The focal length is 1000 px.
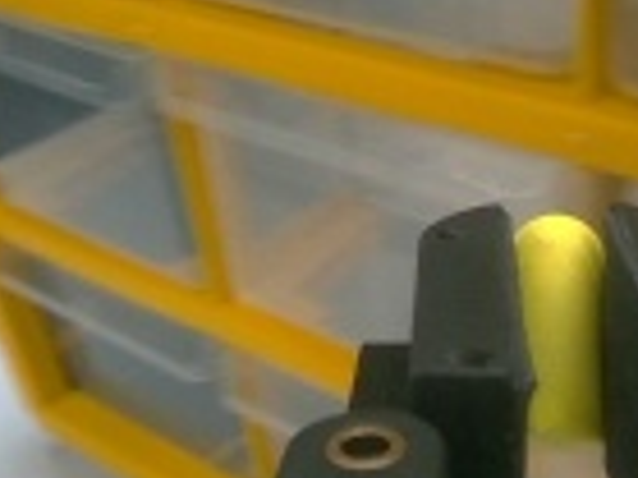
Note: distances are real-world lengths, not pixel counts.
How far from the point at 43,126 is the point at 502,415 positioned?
270 mm

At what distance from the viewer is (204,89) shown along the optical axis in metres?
0.250

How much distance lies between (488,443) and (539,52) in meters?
0.121

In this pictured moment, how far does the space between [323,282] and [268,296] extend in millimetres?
25

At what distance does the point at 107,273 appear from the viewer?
331 mm

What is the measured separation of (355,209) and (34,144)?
0.135 m

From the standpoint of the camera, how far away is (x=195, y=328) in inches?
12.19

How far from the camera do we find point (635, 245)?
0.091 meters

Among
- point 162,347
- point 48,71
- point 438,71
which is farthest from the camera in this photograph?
point 162,347

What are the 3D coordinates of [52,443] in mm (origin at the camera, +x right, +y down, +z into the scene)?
(-110, 86, 438)

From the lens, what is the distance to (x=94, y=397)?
419 mm

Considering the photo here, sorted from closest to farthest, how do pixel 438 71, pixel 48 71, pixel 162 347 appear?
pixel 438 71 < pixel 48 71 < pixel 162 347

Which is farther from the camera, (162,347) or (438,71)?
(162,347)

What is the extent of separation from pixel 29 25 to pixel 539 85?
15.8cm

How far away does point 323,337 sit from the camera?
0.924ft

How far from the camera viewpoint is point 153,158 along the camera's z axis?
0.288 meters

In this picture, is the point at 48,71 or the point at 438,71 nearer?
the point at 438,71

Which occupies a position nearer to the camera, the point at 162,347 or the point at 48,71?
the point at 48,71

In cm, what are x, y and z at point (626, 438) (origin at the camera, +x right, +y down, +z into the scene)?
(2.7, 1.8, 8.5)

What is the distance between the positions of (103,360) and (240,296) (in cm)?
12.1

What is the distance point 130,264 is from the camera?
32.7cm

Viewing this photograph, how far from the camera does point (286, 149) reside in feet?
0.795

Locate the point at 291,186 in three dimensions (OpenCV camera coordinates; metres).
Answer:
(-0.006, -0.013, 0.255)
